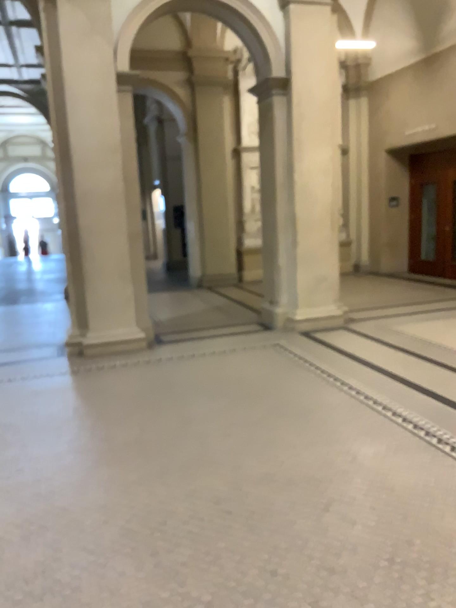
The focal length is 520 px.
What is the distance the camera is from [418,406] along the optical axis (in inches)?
156

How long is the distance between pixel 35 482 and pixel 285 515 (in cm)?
152

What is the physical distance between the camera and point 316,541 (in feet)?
8.01

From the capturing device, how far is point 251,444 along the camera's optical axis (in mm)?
3494

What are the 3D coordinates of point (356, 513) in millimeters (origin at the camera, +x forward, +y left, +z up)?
(2652, -665, -1110)

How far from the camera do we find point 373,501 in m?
2.75

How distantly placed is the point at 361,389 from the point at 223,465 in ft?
5.49

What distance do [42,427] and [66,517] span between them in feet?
4.33

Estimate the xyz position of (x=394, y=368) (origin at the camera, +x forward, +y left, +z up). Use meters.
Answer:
(4.86, -1.58, -0.67)

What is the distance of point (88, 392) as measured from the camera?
4641 millimetres

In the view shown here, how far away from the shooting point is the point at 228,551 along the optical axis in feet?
7.89

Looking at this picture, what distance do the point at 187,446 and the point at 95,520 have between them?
92 centimetres

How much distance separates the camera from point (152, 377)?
4.95 meters

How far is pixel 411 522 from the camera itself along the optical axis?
255cm

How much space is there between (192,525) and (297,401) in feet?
5.87

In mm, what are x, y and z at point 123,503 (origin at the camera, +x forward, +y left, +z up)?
(2830, 569, -1133)

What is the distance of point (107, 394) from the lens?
4.56m
